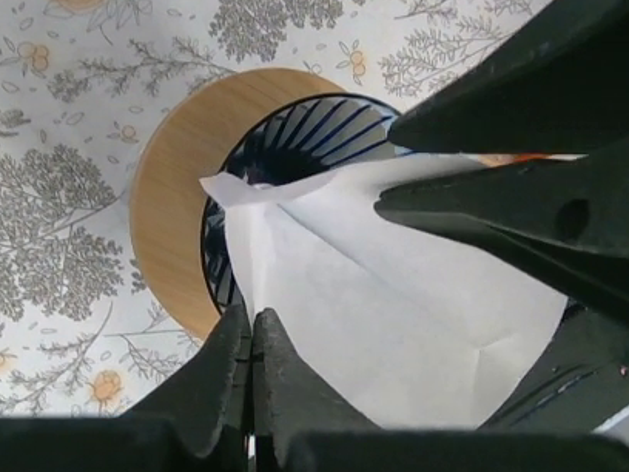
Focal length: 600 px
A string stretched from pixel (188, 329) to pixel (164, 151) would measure 7.2 centimeters.
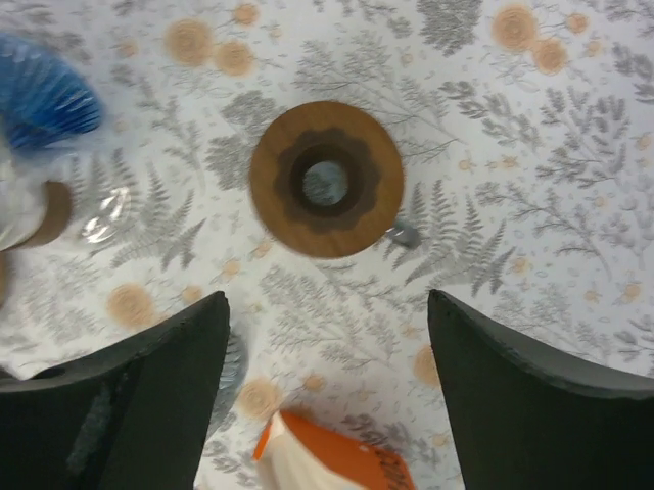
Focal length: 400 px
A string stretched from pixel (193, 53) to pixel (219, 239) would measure 16.3 centimeters.
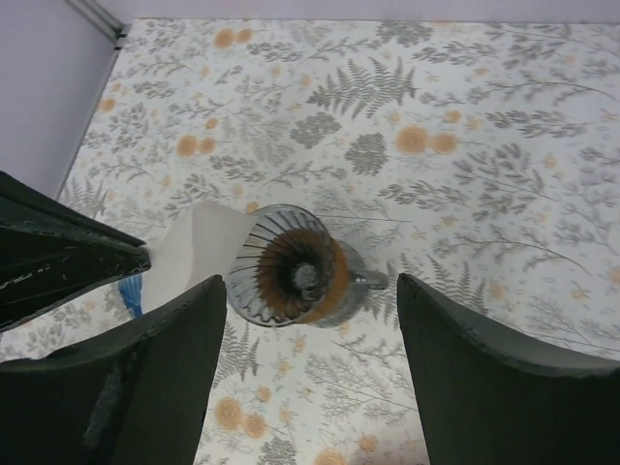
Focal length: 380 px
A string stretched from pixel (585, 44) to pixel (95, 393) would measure 58.9 centimeters.
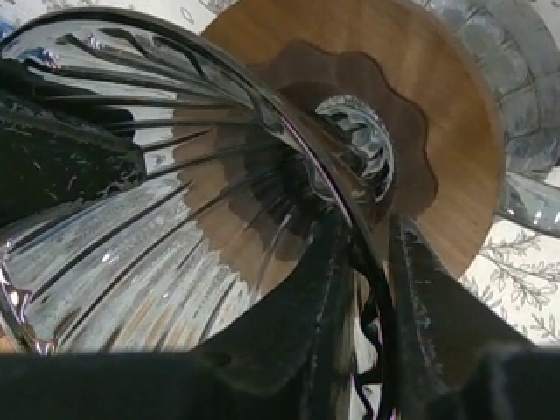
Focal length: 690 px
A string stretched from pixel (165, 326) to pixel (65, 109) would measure 6.3 centimeters.
